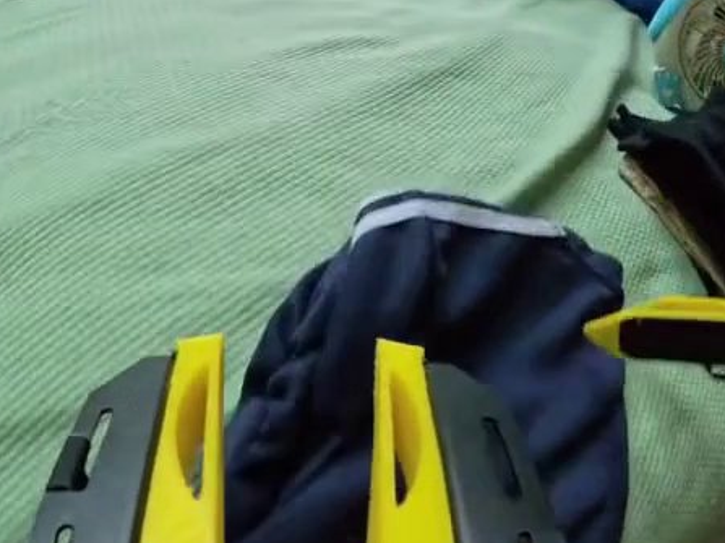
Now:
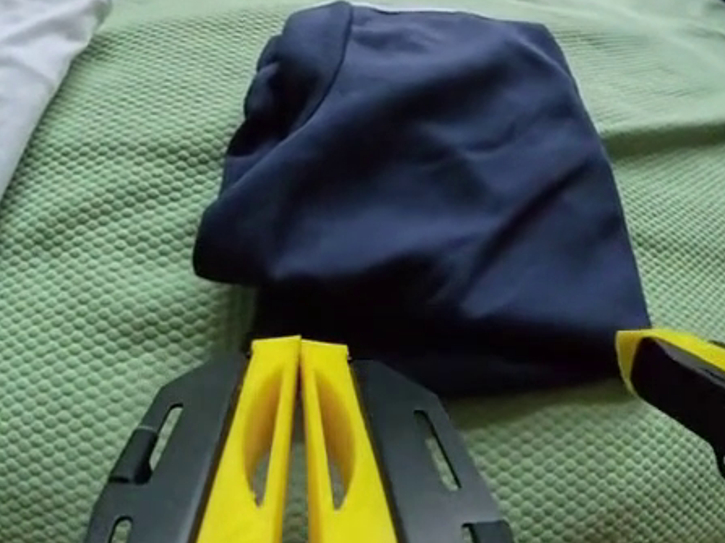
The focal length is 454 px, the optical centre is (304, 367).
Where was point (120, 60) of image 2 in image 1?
[3, 285]
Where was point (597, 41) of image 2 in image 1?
[460, 71]
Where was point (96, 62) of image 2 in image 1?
out of view
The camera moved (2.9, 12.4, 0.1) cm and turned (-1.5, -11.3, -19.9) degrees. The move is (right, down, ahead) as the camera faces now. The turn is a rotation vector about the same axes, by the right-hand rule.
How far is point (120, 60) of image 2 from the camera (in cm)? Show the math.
Same point in image 1: (3, 285)
Lens distortion: too large to triangulate
Estimated depth ≈ 29.4 cm
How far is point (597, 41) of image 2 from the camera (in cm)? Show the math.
Same point in image 1: (460, 71)
Lens distortion: too large to triangulate
Estimated depth ≈ 38.6 cm
